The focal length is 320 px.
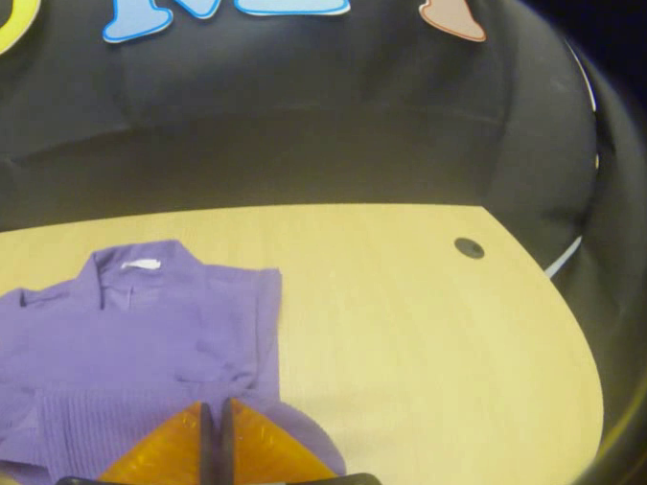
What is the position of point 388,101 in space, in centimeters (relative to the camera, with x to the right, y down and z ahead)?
(12.4, -25.2, 44.5)

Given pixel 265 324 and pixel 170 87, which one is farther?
pixel 170 87

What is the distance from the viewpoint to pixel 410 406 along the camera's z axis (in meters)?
0.237

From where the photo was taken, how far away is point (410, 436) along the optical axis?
21.0cm

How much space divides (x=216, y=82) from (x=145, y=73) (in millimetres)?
108

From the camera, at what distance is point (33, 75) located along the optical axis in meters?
0.272

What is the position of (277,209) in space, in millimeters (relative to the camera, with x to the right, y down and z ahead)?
(-76, -64, 518)

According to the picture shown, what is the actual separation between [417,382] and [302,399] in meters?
0.113

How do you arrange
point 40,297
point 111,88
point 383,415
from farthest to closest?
point 111,88 > point 40,297 > point 383,415

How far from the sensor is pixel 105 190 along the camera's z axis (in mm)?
437

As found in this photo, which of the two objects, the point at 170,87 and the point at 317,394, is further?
the point at 170,87

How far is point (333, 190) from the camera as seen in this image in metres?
0.529

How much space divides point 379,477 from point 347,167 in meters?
0.474

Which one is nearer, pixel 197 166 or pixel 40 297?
pixel 40 297

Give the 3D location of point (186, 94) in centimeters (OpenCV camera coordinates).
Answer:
(-17.5, -25.3, 37.2)

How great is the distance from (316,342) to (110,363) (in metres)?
0.203

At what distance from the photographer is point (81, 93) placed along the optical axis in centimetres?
32.4

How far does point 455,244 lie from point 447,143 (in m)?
0.208

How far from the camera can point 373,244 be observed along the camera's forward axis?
17.75 inches

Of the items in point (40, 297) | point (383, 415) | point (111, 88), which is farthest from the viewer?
point (111, 88)

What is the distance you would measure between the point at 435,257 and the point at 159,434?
0.426 meters

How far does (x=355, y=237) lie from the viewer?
463 millimetres

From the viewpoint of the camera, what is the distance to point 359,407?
0.762ft
